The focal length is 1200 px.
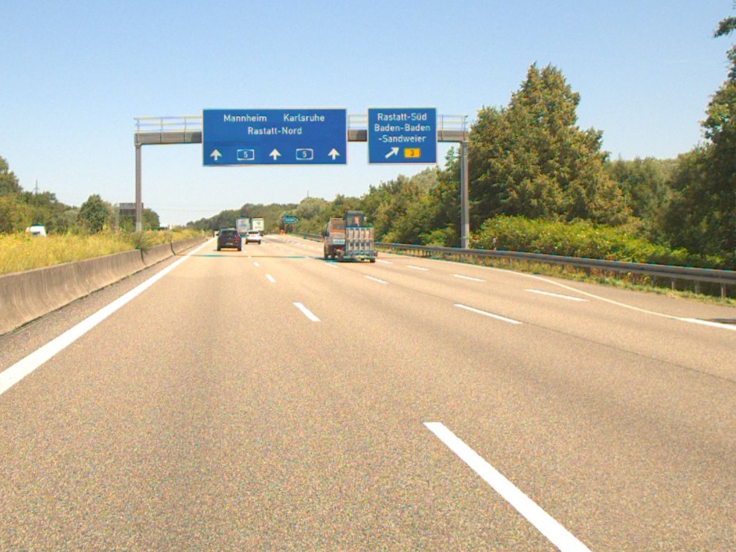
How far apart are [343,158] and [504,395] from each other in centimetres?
6532

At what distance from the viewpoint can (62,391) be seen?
11372 millimetres

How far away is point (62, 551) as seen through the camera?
576 cm

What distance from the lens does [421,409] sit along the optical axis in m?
10.8

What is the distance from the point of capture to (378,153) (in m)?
76.9

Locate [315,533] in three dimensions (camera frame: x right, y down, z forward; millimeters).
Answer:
(-268, 1254, 6201)

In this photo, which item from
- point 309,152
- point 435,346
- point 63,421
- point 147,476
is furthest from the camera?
point 309,152

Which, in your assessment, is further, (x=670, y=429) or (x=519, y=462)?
(x=670, y=429)

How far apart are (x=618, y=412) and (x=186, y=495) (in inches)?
198

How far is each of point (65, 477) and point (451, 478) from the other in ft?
8.04

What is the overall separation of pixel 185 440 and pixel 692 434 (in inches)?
157

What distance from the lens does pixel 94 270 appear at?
101ft

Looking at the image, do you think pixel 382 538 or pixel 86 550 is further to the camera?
pixel 382 538

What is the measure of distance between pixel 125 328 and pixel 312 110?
58.5 m

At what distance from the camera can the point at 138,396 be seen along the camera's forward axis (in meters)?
11.2

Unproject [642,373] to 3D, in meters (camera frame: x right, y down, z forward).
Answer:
(3.14, 1.06, 14.14)

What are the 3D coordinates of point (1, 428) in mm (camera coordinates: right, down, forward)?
(-2846, 1137, 9214)

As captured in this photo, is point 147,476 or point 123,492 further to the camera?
point 147,476

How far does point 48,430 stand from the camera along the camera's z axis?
360 inches

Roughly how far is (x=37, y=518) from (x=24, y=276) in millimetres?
14155

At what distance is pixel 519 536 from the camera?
6.32 metres

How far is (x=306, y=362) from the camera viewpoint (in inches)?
579

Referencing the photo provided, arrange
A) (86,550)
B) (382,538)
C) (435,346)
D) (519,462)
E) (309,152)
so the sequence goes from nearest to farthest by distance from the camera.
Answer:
1. (86,550)
2. (382,538)
3. (519,462)
4. (435,346)
5. (309,152)
